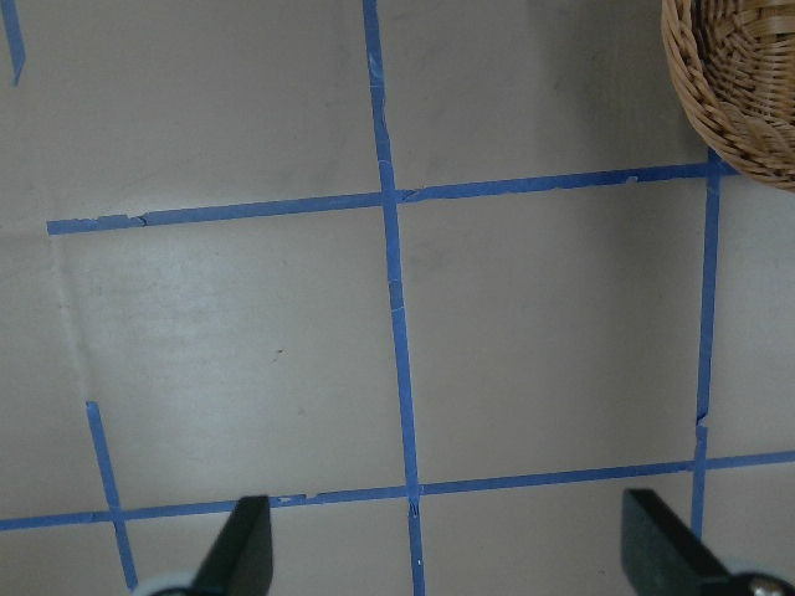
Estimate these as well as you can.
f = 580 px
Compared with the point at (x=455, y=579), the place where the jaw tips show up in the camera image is higher.
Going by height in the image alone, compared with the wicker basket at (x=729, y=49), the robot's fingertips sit lower.
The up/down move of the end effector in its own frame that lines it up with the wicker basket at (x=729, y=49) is 0.199 m up.
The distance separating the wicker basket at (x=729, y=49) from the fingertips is 0.381 m.
